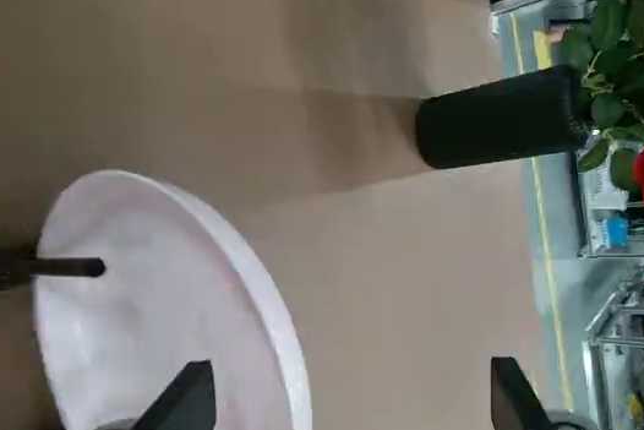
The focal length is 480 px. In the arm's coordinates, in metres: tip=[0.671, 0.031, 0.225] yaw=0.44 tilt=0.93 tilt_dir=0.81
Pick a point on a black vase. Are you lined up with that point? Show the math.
Black vase: pixel (505, 119)
Going straight down, the gripper lands at: (290, 352)
Error right in the picture: about 0.350 m
Error up in the picture: about 0.200 m
Picture right, in the arm's axes = (cos(yaw), sin(yaw)) = (cos(0.44), sin(0.44)) = (0.905, 0.426)
Picture up, in the arm's axes = (-sin(yaw), cos(yaw)) = (-0.426, 0.905)
Move = error right * picture right + error up * picture up = 0.350 * (0.905, 0.426) + 0.200 * (-0.426, 0.905) = (0.232, 0.330) m
Target = tip + move = (0.671, 0.031) + (0.232, 0.330) = (0.903, 0.361) m
Length of the move = sqrt(0.232^2 + 0.330^2) = 0.403 m
Lined up (within 0.02 m)? 0.403 >= 0.02, so no
